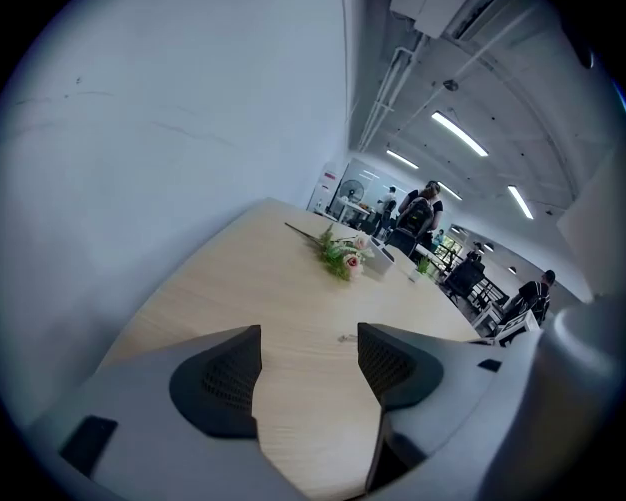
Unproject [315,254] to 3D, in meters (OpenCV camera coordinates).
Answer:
(0.007, 0.012, 0.441)

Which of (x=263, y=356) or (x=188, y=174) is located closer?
(x=263, y=356)

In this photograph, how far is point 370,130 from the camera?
10.550 ft

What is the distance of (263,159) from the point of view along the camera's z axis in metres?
0.665

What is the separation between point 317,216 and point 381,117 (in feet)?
11.189

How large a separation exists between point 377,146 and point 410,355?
546.8cm

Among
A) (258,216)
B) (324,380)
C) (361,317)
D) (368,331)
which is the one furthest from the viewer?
(258,216)

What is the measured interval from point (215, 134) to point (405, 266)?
987 millimetres

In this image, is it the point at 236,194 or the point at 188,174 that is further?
the point at 236,194

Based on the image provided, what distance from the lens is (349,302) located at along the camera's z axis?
311 mm

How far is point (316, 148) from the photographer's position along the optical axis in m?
1.439

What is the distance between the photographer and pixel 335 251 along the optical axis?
39.7cm

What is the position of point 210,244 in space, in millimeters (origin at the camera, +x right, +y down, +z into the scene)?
(-220, -13, 287)

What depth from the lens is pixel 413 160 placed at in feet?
12.515

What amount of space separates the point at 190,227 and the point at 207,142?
27.8 centimetres

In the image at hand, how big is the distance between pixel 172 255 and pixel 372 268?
68.4 cm

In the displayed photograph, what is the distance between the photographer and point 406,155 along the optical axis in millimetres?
3822

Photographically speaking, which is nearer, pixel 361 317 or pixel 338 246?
pixel 361 317

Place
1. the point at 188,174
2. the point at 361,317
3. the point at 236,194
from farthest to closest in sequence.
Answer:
the point at 236,194
the point at 188,174
the point at 361,317

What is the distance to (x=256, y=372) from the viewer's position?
76 mm

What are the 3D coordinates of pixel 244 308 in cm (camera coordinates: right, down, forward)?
(-10.0, 8.5, 20.1)

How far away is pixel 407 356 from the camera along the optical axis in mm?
47

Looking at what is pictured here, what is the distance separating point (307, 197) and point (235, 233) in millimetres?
2018
